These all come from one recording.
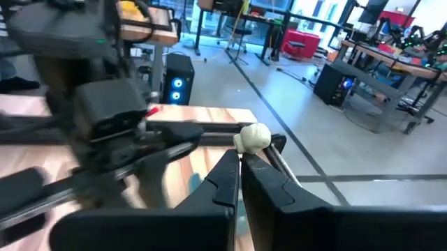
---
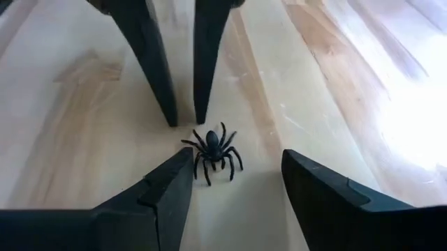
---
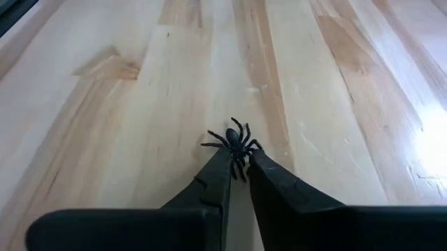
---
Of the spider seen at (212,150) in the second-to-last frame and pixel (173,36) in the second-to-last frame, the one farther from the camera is pixel (173,36) in the second-to-last frame.
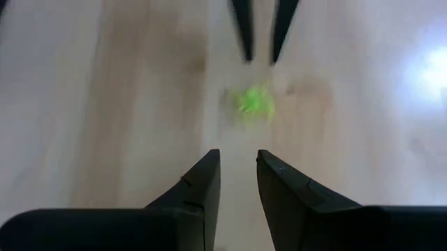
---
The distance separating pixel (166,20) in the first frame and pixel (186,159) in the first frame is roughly 141cm.
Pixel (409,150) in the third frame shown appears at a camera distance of 12cm.
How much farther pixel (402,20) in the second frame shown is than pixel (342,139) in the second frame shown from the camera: 8cm.
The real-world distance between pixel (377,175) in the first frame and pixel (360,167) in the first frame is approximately 15cm.
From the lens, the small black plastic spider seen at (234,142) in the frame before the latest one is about 11cm away.
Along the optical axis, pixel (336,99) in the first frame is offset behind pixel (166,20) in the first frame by 170cm.
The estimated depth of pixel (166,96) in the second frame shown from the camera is 10cm.
